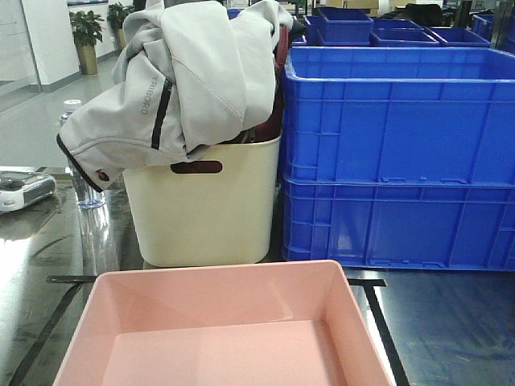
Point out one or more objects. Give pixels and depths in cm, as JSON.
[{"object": "pink plastic bin", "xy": [302, 320], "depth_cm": 57.4}, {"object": "grey jacket", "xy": [187, 78], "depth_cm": 45.9}, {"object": "white handheld device", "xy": [19, 190], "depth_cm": 83.1}, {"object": "cream plastic basket", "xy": [216, 207], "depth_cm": 62.6}, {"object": "clear water bottle", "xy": [90, 198], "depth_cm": 87.0}]
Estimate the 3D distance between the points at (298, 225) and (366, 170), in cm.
14.3
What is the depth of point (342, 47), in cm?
82.0
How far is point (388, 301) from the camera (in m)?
0.620
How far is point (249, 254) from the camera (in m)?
0.672
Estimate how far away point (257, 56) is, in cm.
53.3
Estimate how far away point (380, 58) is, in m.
0.827
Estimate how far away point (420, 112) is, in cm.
57.2
